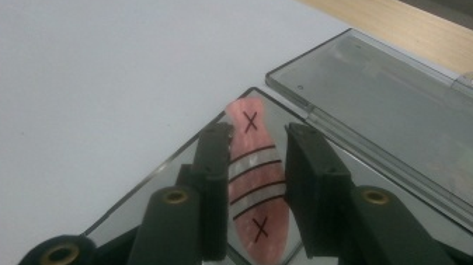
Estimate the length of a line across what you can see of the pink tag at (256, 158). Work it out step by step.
Actual size ≈ 5.8 cm
Endpoints: (255, 97), (260, 263)
Apparent size = sqrt((260 - 255)^2 + (263 - 97)^2) = 166 px
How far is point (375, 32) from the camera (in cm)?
26.7
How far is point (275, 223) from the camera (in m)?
0.10
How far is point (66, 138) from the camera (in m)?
0.19
